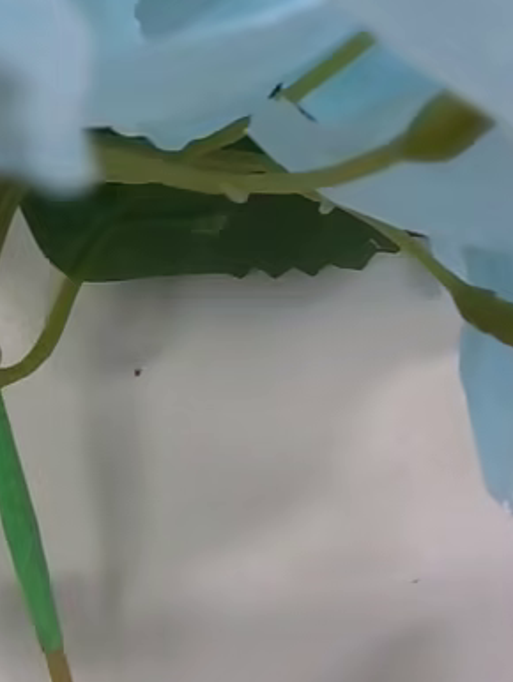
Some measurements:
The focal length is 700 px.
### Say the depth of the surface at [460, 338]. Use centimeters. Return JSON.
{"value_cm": 11.1}

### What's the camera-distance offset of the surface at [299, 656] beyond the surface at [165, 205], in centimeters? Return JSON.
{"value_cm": 2.5}

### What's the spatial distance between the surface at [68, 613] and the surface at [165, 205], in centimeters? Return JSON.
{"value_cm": 7.4}

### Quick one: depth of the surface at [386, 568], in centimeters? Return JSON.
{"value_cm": 12.6}

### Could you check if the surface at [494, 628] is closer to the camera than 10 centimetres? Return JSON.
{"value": false}

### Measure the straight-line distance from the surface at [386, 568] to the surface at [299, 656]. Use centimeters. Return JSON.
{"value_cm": 2.4}

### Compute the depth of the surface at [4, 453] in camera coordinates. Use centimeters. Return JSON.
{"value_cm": 11.0}

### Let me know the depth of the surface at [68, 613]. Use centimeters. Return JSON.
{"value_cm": 12.4}

